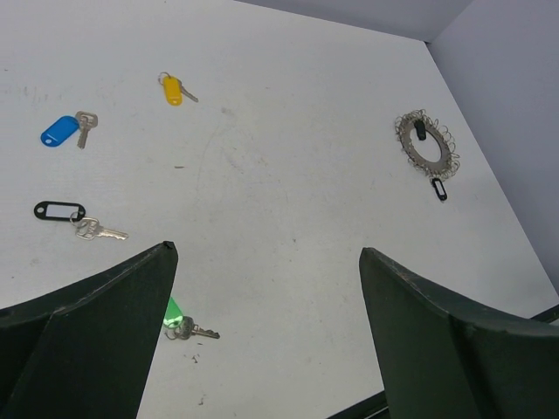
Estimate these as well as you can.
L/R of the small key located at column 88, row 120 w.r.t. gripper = left
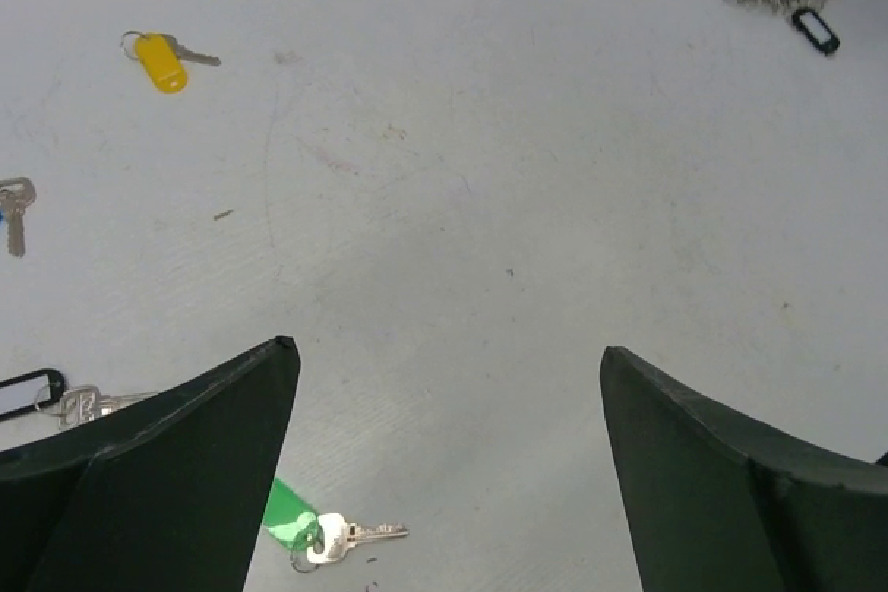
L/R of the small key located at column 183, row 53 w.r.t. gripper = left
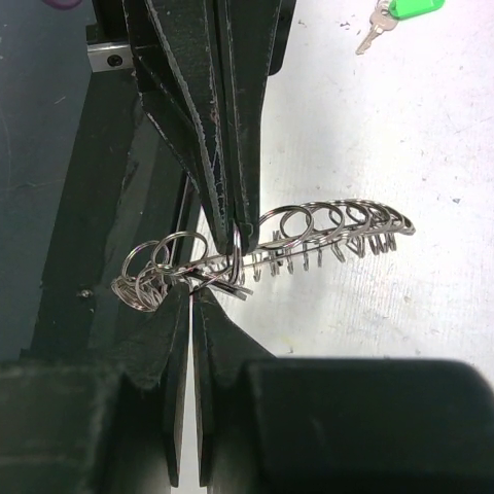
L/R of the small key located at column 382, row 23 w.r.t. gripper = right
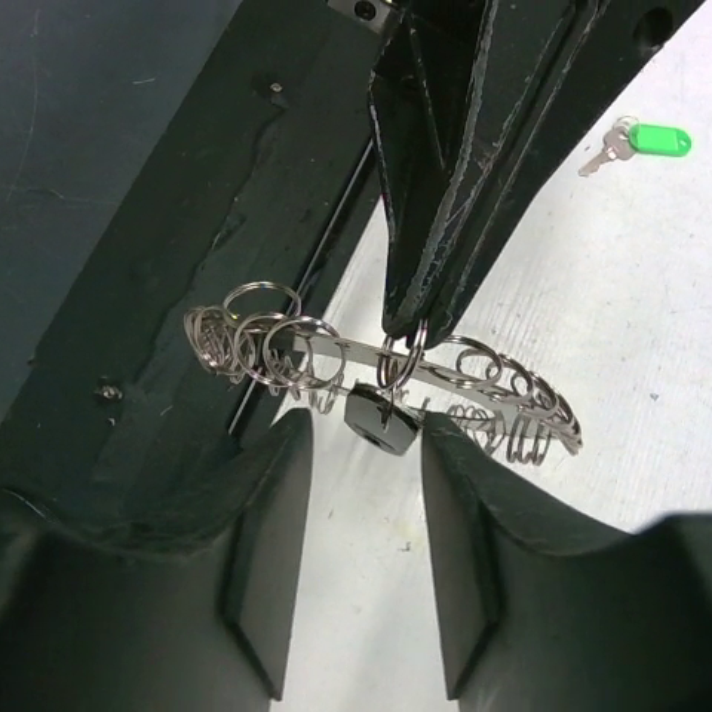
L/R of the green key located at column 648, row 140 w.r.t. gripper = right
